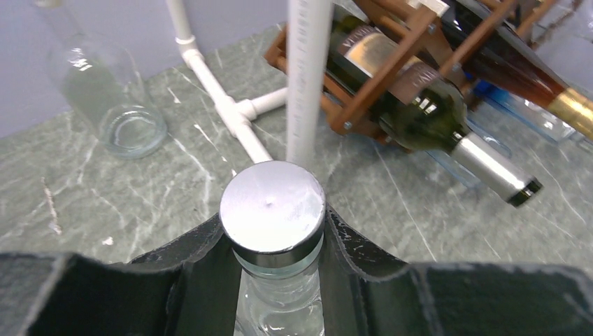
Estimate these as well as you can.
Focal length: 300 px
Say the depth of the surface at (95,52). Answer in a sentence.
That's 34.1 cm.
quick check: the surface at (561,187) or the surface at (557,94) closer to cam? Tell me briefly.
Going with the surface at (557,94).
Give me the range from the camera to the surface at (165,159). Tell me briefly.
Close to 44.5 cm.
